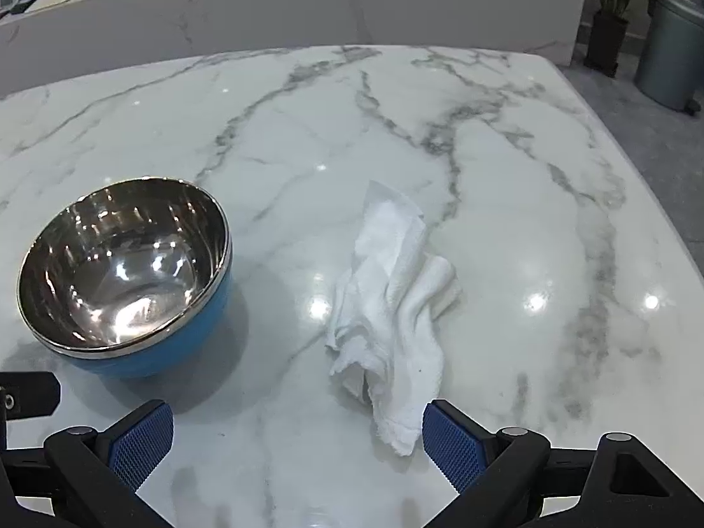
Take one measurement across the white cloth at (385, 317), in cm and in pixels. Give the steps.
Physical size ≈ 6.3 cm
Edges: (334, 307), (434, 328)
Apparent size = √((434 - 334)² + (328 - 307)²) = 102 px
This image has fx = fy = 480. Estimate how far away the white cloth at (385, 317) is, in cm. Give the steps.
Depth = focal length · physical size / apparent size = 480 · 6.3 / 102 = 29.6 cm
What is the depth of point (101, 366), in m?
0.230
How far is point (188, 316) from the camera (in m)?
0.232
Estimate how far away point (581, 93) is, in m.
1.285
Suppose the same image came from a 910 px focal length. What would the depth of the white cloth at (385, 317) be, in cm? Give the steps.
Depth = focal length · physical size / apparent size = 910 · 6.3 / 102 = 56.2 cm
